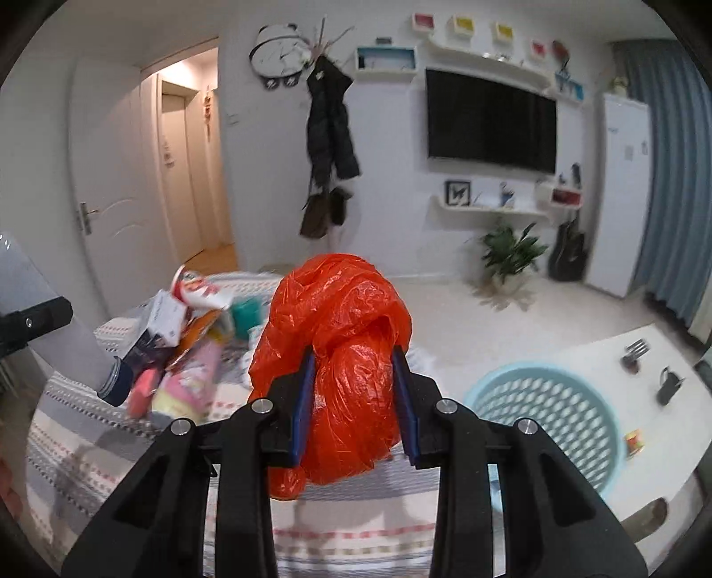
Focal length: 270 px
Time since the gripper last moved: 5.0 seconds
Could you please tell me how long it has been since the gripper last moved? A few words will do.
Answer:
5.0 seconds
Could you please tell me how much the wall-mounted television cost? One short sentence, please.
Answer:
I can't tell its price from the photo.
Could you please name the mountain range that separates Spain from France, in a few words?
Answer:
The Pyrenees
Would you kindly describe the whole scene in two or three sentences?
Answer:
A gripper holds a crumpled red plastic bag above a striped cloth, with a pile of assorted packages to the left and a light blue perforated basket to the right. Behind them is a room with white walls, a wall-mounted television, small shelves, a potted plant and dark clothing hanging up. An open doorway is on the left and a blue-grey curtain hangs on the right.
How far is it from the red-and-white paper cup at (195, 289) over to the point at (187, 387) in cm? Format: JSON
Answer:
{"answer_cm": 10.9}
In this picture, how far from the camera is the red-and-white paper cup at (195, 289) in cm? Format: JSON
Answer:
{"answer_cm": 26.7}
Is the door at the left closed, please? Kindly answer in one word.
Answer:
Open
